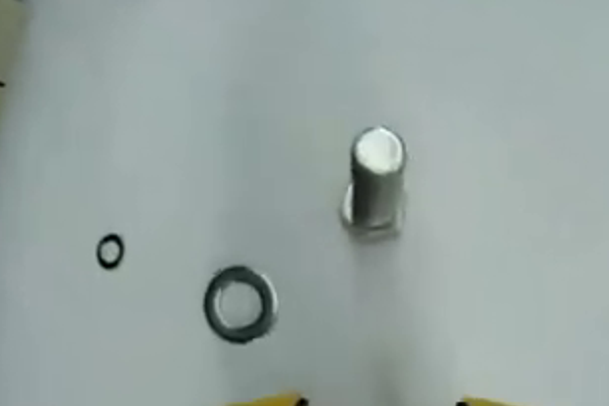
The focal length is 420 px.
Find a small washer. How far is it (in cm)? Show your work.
Position in the image: (235, 275)
Endpoints: (239, 265), (239, 343)
Apparent size = 343 - 265 = 78 px
Actual size ≈ 3.5 cm
Distance = focal length * actual size / apparent size = 420 * 3.5 / 78 = 18.8 cm
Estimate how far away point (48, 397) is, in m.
0.165
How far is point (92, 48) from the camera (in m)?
0.228
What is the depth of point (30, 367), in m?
0.169
